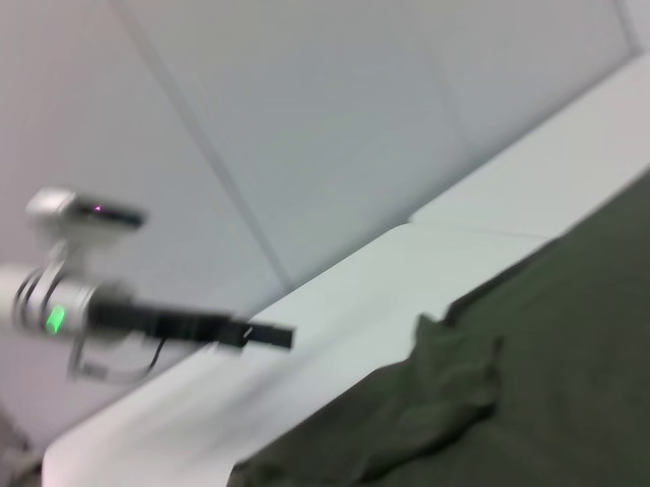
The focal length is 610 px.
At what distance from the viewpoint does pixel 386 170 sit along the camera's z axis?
961 mm

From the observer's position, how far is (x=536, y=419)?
1.389 feet

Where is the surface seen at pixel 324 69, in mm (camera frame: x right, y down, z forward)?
(-10, -254, 895)

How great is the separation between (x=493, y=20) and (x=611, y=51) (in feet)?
0.899

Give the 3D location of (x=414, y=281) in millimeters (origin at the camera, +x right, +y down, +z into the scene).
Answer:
(100, 45, 737)

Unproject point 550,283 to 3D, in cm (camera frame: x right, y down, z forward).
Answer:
(20.6, 3.7, 58.1)

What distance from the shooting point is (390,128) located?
0.954 meters

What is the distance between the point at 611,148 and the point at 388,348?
43.8 centimetres

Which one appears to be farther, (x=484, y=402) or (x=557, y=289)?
(x=557, y=289)

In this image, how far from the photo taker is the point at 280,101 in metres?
0.873

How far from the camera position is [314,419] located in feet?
1.770

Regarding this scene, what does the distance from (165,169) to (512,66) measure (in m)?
0.603

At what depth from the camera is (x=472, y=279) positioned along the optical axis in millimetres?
671

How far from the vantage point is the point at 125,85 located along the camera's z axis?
783mm

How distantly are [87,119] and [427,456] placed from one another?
0.582 meters

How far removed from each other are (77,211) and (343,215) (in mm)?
476

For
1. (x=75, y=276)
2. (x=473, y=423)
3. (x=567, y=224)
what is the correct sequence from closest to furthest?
(x=473, y=423) → (x=75, y=276) → (x=567, y=224)

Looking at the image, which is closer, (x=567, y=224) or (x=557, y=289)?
(x=557, y=289)

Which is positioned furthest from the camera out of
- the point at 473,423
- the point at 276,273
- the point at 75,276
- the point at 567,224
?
the point at 276,273

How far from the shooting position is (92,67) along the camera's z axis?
763 millimetres

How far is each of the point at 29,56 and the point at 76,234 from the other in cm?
32.0

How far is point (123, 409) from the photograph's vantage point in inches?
30.80

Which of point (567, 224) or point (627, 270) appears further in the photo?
point (567, 224)
